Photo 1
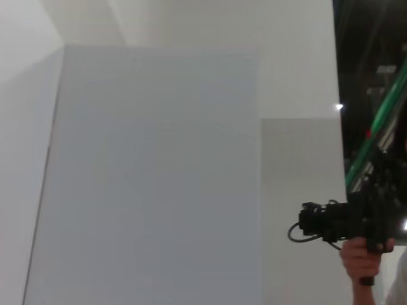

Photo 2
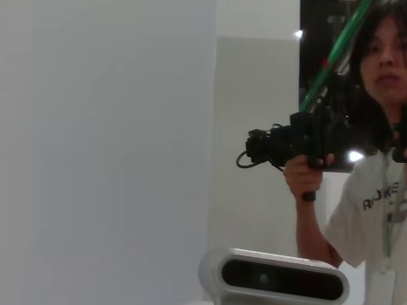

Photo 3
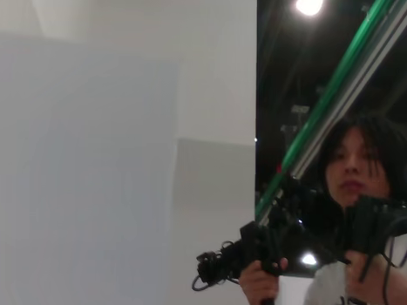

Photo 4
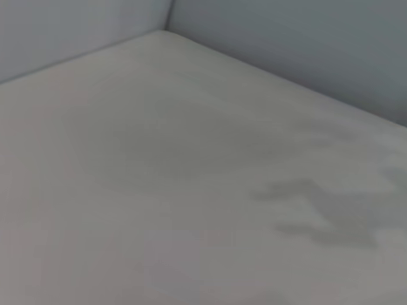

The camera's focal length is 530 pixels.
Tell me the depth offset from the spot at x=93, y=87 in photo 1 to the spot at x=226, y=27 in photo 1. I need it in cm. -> 114.8 cm.
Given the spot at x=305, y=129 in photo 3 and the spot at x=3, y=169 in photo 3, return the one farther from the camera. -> The spot at x=305, y=129 in photo 3.
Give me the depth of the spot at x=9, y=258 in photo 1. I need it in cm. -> 80.0 cm.
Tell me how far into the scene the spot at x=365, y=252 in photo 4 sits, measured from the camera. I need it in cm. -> 41.9 cm.
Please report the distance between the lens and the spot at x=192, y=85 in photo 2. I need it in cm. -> 92.3 cm.
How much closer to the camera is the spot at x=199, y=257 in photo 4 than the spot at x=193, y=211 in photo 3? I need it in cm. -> 150.5 cm.
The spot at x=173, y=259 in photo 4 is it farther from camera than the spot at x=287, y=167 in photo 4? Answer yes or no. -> No.
